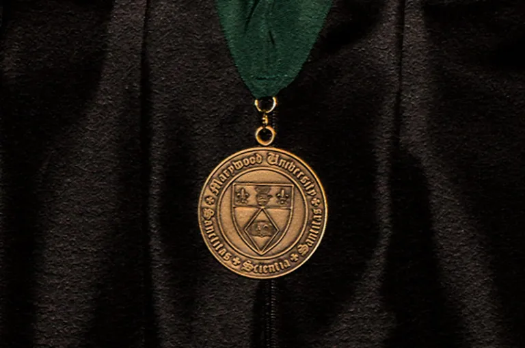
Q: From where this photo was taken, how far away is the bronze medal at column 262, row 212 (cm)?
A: ~53.6 cm
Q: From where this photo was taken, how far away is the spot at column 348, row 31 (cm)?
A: ~53.9 cm
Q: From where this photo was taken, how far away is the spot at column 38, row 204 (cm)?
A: ~54.3 cm
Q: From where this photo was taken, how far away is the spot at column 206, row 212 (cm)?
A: ~53.5 cm
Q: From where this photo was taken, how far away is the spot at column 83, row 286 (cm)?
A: ~54.2 cm
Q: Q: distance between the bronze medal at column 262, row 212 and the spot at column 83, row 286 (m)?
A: ~0.097 m
